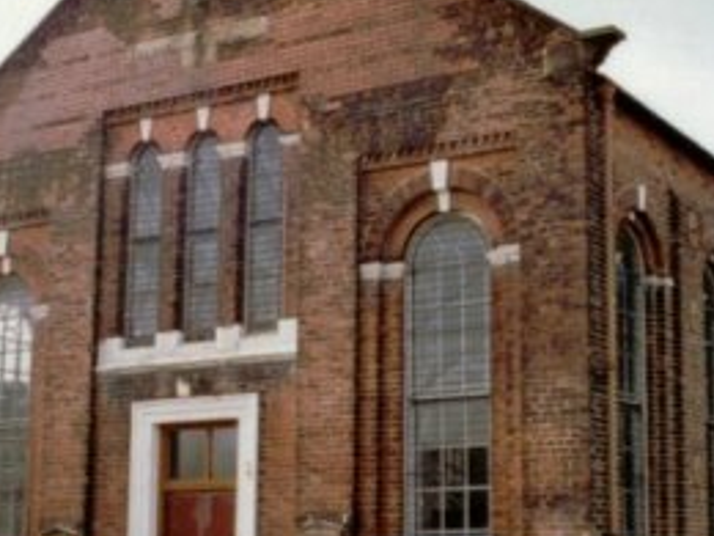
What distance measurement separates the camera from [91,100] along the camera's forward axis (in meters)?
21.2

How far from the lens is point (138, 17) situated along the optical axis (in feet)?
68.9

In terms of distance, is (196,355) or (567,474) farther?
(196,355)

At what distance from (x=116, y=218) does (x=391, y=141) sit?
462 centimetres

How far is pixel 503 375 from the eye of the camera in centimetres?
1682

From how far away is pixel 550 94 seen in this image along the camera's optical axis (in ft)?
55.5

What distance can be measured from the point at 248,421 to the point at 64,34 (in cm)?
695

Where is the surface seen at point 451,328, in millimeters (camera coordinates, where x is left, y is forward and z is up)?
(-1151, 17588, -733)

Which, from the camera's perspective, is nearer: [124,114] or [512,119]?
[512,119]

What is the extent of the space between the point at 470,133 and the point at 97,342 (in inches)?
244

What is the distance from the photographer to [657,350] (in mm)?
18969

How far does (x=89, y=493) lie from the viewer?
19502mm

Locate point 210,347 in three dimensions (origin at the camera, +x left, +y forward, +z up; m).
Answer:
(1.91, 19.11, -1.04)

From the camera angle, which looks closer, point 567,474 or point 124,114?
point 567,474

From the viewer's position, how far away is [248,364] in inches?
733

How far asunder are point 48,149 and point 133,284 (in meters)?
2.62

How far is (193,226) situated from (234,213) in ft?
2.85

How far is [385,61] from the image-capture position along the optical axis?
60.0 ft

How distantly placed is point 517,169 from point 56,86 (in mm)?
7881

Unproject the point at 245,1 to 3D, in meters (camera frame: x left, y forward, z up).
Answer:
(1.48, 19.83, 3.57)

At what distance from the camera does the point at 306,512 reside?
17523mm
